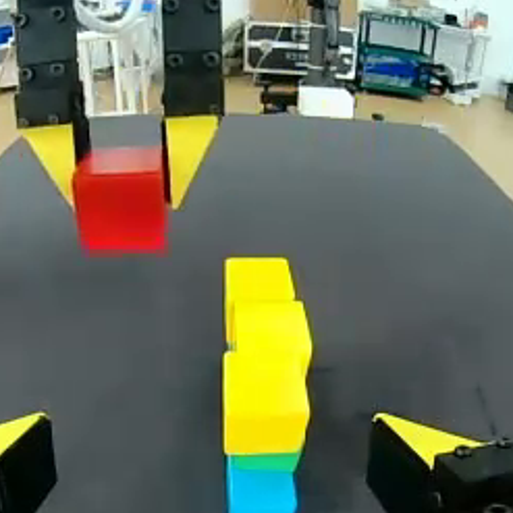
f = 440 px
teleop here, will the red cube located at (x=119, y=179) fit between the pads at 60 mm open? Yep.
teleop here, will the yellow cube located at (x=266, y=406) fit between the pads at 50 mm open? Yep.
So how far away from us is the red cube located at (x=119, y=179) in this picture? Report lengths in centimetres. 14.4 cm.
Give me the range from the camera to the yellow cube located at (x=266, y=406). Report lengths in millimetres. 149 mm.
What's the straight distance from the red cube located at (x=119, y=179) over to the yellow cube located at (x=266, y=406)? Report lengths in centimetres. 9.3 cm.
